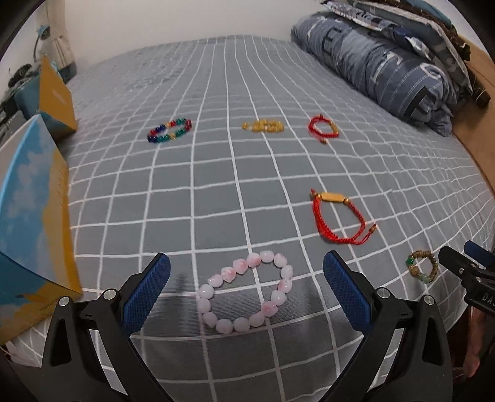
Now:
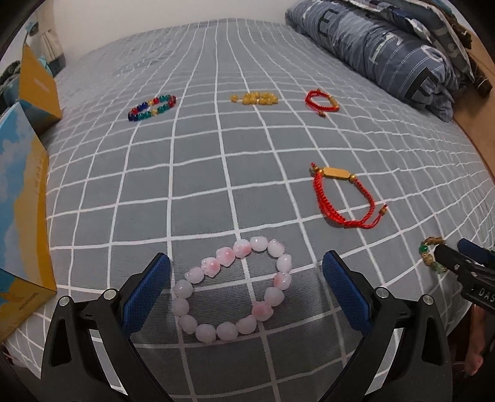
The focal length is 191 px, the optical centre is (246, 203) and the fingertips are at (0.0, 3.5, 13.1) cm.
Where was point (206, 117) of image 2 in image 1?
[221, 144]
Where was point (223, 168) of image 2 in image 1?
[237, 193]
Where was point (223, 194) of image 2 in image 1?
[238, 215]
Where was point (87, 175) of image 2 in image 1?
[112, 191]
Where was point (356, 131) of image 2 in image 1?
[354, 155]
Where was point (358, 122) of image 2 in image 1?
[356, 147]
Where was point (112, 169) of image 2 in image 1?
[137, 188]
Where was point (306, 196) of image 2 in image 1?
[305, 218]
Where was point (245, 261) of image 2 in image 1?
[255, 270]
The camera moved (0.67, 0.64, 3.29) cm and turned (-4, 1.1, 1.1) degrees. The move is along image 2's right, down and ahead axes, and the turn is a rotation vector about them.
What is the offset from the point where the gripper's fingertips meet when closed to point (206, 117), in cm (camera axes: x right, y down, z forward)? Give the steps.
Same point in image 1: (221, 144)
Lens distortion: too large to triangulate
Depth by eye ≈ 20.5 cm
Right of the camera ≈ -4.7 cm
Down from the camera ≈ -10.1 cm
Offset = (right, down, depth) − fingertips = (-4.7, -10.1, 20.5) − (0.0, 3.5, 13.1) = (-4.7, -13.6, 7.4) cm
Would closing now pinch that exact spot? no
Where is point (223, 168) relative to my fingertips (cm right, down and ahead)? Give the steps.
Same point in image 1: (237, 193)
Lens distortion: small
With the camera's turn undone = (237, 193) rotated by (4, -1.1, -1.1) degrees = (233, 180)
Disparity in y = 180 − 168 = 12 px
Pixels from centre = 180 − 203 = -23 px
Depth = (focal length × move down − pixels from centre × move ahead) / disparity = (191 × 0.64 − (-23) × 3.29) / 12 = (122.24 − (-75.67)) / 12 = 197.91 / 12 = 16.5 cm
Right of the camera = (x − centre x) × depth / focal length = (223 − 246) × 16.5 / 191 = -2.0 cm
Down from the camera = (y − centre y) × depth / focal length = (168 − 203) × 16.5 / 191 = -3.0 cm
Offset = (right, down, depth) − fingertips = (-2.0, -3.0, 16.5) − (0.0, 3.5, 13.1) = (-2.0, -6.5, 3.4) cm
Would closing now pinch that exact spot? no
